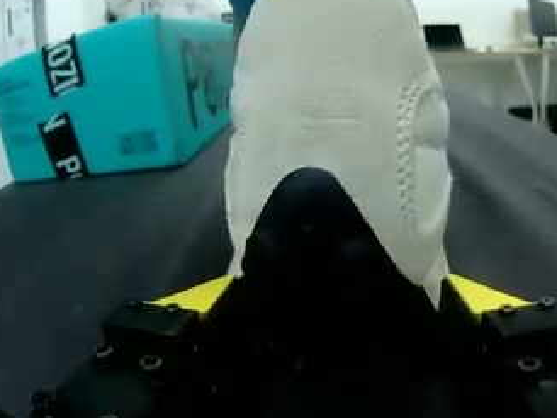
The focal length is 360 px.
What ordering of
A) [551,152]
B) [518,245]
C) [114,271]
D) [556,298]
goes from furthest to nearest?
1. [551,152]
2. [114,271]
3. [518,245]
4. [556,298]

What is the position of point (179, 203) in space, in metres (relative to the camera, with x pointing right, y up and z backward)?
(-0.079, 0.003, -0.277)

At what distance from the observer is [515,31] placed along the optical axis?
2.491m

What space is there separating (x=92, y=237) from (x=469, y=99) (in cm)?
55.1

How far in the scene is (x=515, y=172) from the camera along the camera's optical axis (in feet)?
0.742

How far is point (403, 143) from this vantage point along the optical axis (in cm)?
9.3

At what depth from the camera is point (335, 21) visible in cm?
7.2

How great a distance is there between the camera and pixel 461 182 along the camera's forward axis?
0.754 ft

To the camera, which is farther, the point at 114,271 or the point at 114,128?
the point at 114,128

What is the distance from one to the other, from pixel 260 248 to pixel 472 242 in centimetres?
12.3

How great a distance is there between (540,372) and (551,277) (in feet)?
0.330

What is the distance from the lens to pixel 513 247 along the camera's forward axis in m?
0.151

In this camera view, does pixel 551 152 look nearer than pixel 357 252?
No

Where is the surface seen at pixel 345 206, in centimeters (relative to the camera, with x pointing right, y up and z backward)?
(1.7, 0.1, -9.3)

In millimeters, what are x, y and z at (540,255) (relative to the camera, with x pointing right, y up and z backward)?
(124, -28, -139)

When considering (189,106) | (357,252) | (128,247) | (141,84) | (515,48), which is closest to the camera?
(357,252)

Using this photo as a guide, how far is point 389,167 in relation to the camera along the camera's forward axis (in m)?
0.093

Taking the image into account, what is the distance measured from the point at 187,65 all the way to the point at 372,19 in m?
0.354

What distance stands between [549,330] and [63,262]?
0.824 ft

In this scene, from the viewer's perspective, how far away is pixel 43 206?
311 mm

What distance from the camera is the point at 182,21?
361 mm

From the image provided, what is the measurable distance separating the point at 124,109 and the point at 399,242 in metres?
0.334
